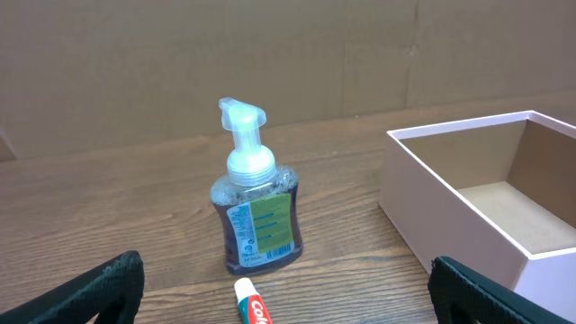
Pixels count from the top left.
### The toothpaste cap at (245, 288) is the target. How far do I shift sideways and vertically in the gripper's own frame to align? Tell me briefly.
Shift 3.9 centimeters left and 14.6 centimeters down.

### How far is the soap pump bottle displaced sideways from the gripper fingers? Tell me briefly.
Just about 3.0 centimeters left.

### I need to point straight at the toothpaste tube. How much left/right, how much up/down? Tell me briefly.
Just 3.3 centimeters left and 14.5 centimeters down.

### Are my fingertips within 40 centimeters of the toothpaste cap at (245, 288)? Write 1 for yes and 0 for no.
1

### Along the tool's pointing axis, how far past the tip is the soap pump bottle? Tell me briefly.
14.5 centimeters along the approach axis.

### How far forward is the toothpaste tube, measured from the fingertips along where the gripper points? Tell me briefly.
9.3 centimeters more.

